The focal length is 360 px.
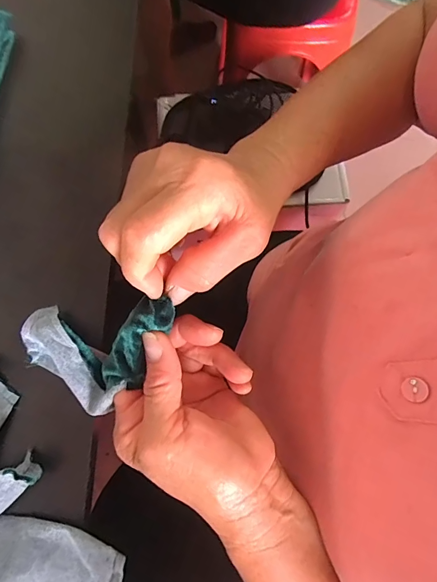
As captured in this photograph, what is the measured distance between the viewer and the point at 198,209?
177 mm

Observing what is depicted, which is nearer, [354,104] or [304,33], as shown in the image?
[354,104]

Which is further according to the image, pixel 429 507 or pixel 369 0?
pixel 369 0

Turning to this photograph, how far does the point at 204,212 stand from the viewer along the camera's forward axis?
0.179 meters

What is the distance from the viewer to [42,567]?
216 millimetres

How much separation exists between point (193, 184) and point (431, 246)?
5.17 inches

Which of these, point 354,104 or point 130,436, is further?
point 354,104

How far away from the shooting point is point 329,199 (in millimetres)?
616

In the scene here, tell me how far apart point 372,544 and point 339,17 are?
0.907m

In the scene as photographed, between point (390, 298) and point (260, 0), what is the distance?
71.0 cm

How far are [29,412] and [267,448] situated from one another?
17.7 cm

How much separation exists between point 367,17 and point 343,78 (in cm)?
140.7

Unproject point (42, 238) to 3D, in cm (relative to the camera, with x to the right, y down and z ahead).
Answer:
(-14.1, -4.2, 28.8)

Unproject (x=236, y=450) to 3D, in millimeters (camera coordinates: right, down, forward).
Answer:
(10, 92, 206)

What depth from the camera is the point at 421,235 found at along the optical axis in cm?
20.1

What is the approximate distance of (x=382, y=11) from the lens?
1325mm

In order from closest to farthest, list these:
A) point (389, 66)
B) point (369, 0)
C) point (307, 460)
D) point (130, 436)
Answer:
point (130, 436), point (307, 460), point (389, 66), point (369, 0)

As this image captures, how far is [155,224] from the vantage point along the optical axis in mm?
172

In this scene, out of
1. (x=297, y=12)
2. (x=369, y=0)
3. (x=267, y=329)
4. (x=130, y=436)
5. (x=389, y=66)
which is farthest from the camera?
(x=369, y=0)

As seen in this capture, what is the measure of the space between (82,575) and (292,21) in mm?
878

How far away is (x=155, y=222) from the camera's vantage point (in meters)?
0.172

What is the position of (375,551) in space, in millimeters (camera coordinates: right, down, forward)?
(81, 135, 187)

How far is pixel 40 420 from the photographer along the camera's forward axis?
10.61 inches
